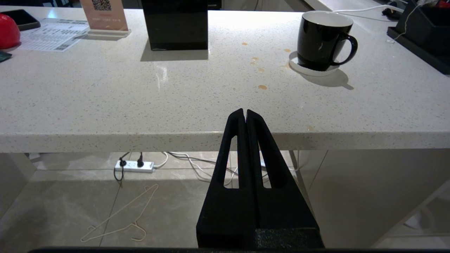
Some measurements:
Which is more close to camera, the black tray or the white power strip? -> black tray
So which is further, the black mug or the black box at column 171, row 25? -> black box
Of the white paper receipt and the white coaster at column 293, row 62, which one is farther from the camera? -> white paper receipt
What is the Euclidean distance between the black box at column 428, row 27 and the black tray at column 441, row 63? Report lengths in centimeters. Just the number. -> 9.8
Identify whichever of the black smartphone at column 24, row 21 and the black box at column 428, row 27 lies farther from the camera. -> black smartphone
